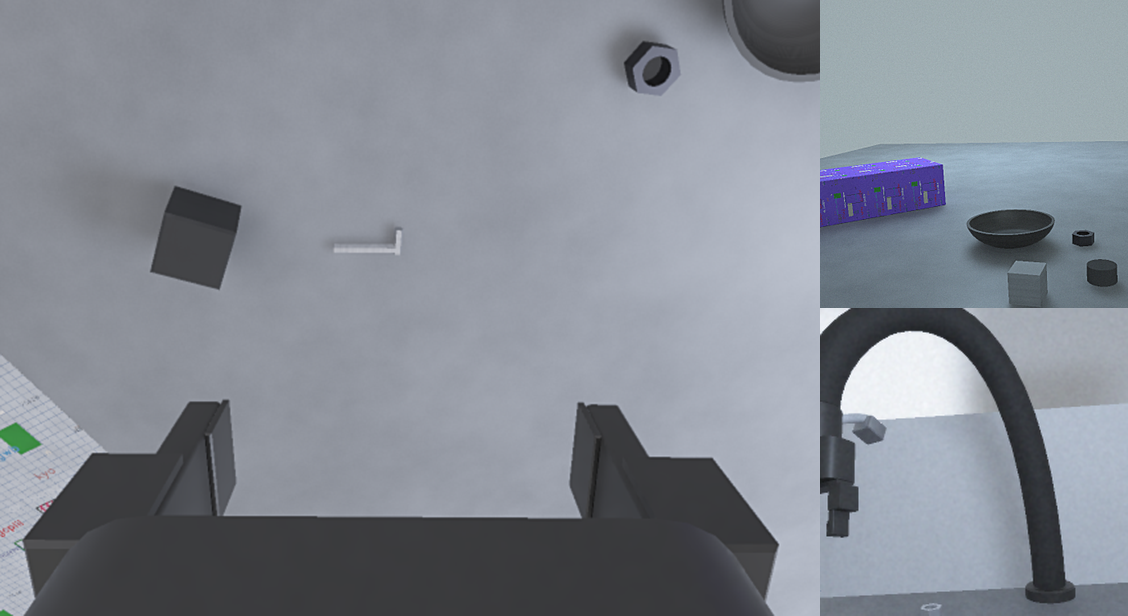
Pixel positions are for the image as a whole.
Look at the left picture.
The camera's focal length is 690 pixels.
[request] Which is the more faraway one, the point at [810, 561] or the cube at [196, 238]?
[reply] point at [810, 561]
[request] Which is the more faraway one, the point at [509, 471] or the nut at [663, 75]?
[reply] point at [509, 471]
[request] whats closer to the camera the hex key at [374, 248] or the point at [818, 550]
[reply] hex key at [374, 248]
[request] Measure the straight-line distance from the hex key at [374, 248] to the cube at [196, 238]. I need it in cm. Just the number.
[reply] 8
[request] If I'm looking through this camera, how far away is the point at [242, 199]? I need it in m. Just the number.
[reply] 0.31
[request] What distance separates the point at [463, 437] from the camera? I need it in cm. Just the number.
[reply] 41
